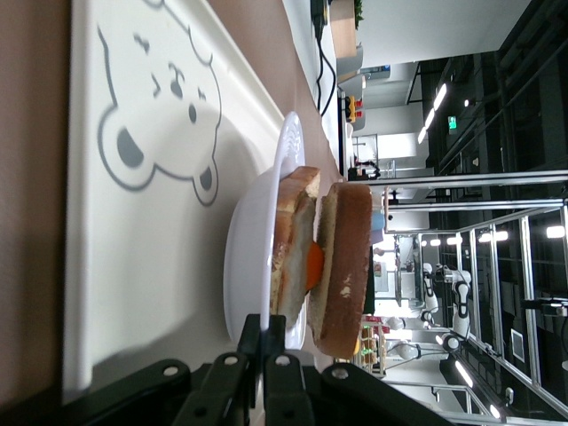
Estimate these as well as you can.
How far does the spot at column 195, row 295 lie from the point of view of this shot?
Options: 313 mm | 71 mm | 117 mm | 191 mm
191 mm
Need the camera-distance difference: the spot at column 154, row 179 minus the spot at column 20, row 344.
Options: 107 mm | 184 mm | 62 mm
62 mm
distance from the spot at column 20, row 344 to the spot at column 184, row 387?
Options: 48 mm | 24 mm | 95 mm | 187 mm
48 mm
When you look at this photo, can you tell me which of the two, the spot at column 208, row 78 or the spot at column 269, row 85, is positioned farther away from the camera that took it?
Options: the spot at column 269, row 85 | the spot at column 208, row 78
the spot at column 269, row 85
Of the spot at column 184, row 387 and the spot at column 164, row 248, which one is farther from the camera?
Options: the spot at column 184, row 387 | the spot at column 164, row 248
the spot at column 164, row 248
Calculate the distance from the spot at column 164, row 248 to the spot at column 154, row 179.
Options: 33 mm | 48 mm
33 mm
